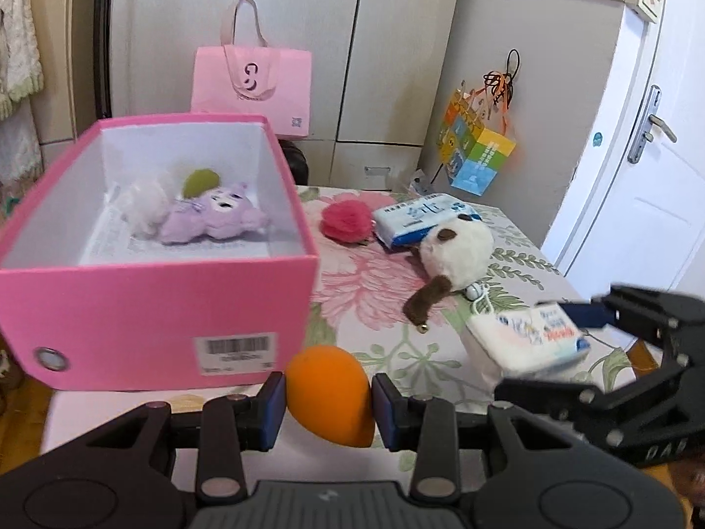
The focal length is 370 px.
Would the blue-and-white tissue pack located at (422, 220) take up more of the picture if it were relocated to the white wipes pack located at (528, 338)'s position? Yes
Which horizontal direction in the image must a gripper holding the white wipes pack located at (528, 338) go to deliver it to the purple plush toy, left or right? Left
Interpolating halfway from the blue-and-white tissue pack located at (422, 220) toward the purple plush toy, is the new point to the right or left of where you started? Left
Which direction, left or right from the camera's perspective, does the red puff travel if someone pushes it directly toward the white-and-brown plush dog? Right
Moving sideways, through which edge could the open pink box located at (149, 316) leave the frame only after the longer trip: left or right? Right
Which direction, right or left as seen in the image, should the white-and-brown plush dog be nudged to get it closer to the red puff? Left
